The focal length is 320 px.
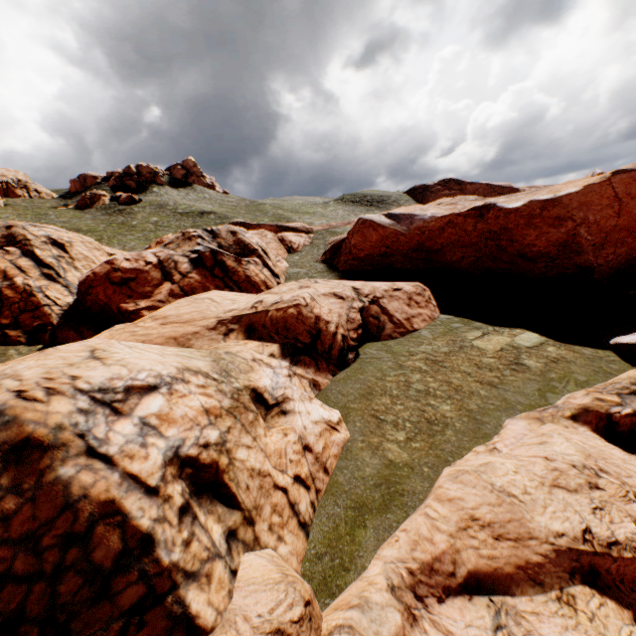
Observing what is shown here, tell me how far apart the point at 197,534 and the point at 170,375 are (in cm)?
399

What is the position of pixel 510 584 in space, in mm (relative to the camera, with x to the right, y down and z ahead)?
(4379, 6077, 7242)

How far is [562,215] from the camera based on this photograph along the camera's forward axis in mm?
24359

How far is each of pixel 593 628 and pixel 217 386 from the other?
10270 millimetres

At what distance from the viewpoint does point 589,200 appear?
2395 cm

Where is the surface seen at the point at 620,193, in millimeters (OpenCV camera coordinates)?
(22644, -9333, 23797)

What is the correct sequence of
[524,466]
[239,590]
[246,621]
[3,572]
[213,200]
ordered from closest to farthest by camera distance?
[3,572] → [246,621] → [239,590] → [524,466] → [213,200]

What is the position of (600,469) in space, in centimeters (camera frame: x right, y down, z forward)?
(816, 437, 918)

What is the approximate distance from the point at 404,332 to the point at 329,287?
5.92m

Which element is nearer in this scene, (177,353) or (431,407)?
(177,353)

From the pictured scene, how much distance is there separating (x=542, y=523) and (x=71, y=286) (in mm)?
30027

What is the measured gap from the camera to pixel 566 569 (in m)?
7.35

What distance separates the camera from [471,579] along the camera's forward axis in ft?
23.9

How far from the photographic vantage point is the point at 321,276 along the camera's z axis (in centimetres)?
3262

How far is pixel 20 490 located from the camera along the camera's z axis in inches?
214

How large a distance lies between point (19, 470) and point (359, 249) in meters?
30.1

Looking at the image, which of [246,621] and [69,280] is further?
[69,280]

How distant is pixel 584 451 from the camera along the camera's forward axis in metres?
9.95

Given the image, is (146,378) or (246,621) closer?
(246,621)

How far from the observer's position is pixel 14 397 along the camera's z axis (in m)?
6.06

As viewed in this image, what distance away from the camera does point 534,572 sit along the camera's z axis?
734cm

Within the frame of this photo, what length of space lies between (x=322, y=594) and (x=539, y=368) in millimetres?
15641

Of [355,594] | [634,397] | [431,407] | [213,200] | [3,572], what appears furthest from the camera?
[213,200]
